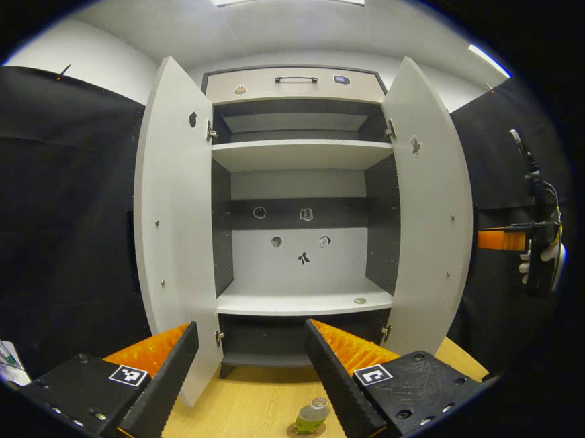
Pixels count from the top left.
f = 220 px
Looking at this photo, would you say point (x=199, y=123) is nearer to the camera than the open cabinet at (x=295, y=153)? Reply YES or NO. YES
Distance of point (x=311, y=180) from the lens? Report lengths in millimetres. The camera sees point (x=311, y=180) at a depth of 707 millimetres.
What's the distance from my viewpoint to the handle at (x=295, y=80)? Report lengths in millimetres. The depth of the handle at (x=295, y=80) is 472 millimetres.
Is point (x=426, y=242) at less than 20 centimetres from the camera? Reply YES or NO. NO
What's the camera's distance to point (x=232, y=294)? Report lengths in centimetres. From the viewpoint of this photo, point (x=232, y=294) is 54.5 centimetres away.
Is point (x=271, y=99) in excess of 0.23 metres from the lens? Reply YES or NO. YES
